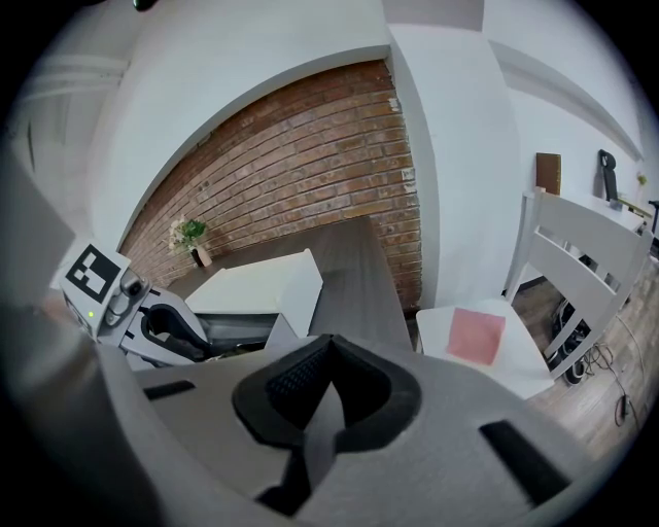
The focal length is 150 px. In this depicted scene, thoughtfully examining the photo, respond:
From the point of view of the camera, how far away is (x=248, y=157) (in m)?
0.638

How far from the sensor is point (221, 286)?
0.845 ft

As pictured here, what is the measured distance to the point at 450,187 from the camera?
42.1cm

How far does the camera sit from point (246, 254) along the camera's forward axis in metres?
0.720

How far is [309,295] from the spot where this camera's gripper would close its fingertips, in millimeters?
141

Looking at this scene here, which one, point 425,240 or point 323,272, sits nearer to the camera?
point 323,272

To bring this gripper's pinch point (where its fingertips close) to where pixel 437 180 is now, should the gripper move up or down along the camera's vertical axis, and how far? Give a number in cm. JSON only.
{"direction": "up", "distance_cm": 30.8}

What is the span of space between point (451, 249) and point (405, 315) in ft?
2.028

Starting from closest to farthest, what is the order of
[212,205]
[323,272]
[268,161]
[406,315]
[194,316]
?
1. [194,316]
2. [323,272]
3. [268,161]
4. [212,205]
5. [406,315]

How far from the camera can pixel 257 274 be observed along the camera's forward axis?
264 millimetres

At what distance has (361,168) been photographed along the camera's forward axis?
609 mm

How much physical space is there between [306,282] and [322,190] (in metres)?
0.555

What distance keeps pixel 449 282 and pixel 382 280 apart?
52.9 cm

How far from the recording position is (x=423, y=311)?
52.5cm

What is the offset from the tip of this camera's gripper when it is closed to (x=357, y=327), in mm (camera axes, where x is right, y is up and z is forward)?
(44, -44, 94)

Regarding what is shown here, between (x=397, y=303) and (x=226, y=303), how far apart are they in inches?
10.16

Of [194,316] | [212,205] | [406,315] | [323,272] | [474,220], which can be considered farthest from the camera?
[406,315]

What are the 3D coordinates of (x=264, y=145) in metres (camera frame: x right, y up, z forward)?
(-0.314, 0.527, 0.605)

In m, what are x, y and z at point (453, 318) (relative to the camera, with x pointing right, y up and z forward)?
(0.433, -0.216, 0.443)

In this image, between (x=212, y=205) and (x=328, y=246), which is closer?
(x=328, y=246)

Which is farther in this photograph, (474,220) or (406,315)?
(406,315)

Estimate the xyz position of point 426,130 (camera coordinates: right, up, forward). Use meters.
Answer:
(0.307, 0.408, 0.366)

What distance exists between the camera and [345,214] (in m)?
0.716

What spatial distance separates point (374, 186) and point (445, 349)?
26.36 inches

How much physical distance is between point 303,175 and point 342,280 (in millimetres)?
566

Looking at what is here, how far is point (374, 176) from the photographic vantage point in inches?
24.34

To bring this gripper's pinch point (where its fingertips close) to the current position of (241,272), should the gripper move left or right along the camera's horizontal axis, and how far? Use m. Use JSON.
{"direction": "left", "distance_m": 0.179}
